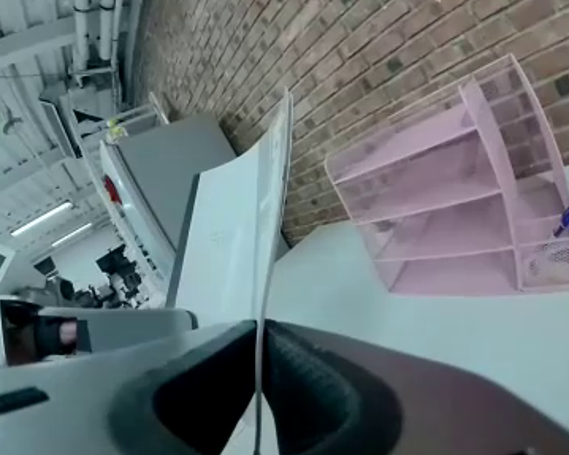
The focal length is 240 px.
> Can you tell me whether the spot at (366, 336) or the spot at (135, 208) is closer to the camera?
The spot at (366, 336).
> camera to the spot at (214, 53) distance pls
90.9 cm.
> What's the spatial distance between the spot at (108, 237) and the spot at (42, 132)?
298.7 cm.
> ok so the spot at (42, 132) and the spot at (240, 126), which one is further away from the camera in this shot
The spot at (42, 132).
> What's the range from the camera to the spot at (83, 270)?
396.7 cm.
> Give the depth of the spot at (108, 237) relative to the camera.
432.8 cm.
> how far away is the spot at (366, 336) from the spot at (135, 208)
88.4 cm.
